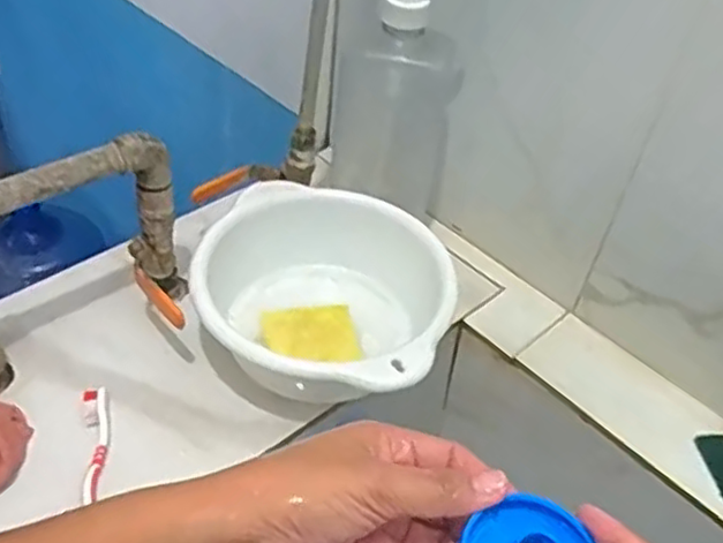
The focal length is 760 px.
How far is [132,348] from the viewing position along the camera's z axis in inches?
24.43

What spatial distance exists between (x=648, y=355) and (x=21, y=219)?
1.07 metres

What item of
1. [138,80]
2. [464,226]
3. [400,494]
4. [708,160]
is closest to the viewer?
[400,494]

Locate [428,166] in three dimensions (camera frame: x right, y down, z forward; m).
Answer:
(0.063, -0.099, 0.728)

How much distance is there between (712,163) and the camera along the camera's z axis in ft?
1.81

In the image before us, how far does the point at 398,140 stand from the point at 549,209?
0.15 meters

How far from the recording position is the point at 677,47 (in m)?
0.55

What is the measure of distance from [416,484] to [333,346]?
309 millimetres

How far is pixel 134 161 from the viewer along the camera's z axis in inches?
21.70

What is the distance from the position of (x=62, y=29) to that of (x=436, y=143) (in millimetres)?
1208

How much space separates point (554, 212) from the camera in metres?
0.67

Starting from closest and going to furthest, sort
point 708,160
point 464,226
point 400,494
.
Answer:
point 400,494 → point 708,160 → point 464,226

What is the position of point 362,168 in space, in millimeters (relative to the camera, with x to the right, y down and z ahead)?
(1, -95, 716)

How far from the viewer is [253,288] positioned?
662mm

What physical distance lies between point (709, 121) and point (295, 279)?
0.34 m

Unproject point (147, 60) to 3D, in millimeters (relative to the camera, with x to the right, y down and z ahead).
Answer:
(-491, -482, 1738)

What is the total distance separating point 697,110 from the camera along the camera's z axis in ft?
1.79

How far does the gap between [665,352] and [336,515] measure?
448mm

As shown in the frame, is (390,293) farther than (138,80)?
No

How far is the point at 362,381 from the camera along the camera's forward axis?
51.7 centimetres

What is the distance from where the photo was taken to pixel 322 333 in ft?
1.99

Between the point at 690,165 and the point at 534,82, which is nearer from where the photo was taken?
the point at 690,165

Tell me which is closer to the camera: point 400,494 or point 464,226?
point 400,494
